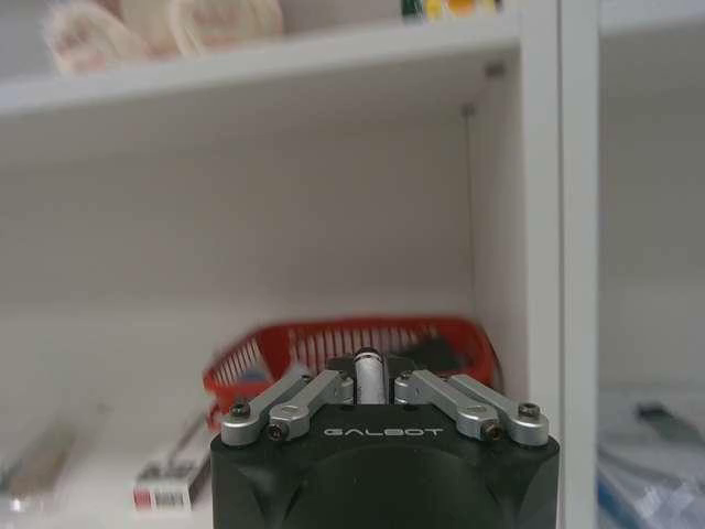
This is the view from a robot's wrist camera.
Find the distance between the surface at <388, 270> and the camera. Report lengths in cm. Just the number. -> 51.1
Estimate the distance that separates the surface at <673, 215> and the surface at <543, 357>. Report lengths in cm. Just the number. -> 31.9
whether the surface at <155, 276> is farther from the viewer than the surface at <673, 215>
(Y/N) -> Y.
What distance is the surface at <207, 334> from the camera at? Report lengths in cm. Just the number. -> 55.8
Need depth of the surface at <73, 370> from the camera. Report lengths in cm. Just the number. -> 60.2
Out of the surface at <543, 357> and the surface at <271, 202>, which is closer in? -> surface at <543, 357>
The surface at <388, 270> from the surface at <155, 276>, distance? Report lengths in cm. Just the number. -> 29.7
